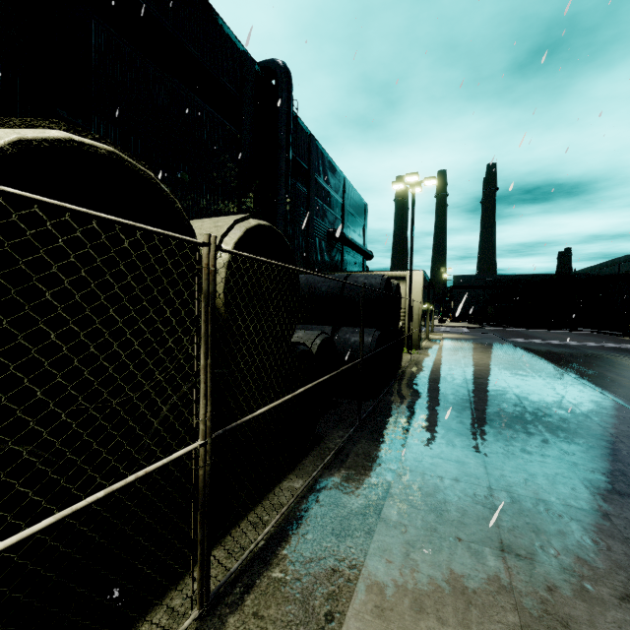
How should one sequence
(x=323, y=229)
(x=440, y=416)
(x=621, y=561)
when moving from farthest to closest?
(x=323, y=229) > (x=440, y=416) > (x=621, y=561)

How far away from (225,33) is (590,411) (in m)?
19.9

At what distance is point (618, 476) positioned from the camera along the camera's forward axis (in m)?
4.71

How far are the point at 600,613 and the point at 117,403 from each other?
416 centimetres

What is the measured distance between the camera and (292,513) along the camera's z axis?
12.9ft

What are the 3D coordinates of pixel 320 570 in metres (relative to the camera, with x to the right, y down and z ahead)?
(0.05, 2.51, 3.09)

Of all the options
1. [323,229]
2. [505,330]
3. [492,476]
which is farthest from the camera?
[505,330]

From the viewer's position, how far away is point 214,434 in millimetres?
2662

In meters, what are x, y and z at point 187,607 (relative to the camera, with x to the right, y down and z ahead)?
(-1.01, 2.32, 2.49)

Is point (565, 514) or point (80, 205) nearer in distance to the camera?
point (80, 205)

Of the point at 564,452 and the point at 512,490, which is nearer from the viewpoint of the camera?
the point at 512,490

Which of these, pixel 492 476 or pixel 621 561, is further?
pixel 492 476

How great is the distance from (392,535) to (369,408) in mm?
4804

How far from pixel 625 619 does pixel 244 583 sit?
10.3ft

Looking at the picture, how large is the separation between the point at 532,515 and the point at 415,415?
343 cm

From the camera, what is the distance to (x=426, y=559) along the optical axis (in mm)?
3051

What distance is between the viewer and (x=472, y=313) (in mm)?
73500

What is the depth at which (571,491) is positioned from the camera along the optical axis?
429 centimetres

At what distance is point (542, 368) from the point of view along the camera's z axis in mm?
13766

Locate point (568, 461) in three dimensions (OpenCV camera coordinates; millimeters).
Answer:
(4162, 2400, 5172)

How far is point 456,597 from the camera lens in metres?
2.66

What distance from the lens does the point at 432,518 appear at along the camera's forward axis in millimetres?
3660

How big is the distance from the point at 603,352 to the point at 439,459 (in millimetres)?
25171
